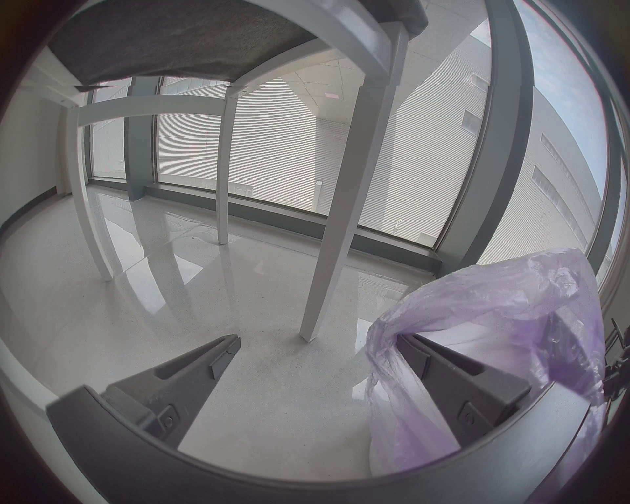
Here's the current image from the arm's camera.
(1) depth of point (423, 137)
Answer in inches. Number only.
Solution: 16.6
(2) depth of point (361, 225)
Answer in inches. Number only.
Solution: 24.3
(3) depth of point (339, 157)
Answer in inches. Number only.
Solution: 20.4
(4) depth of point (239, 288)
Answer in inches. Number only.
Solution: 13.4
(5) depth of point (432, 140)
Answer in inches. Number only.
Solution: 16.4
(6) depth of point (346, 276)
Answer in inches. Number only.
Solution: 17.9
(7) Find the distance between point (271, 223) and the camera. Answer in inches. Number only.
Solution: 23.4
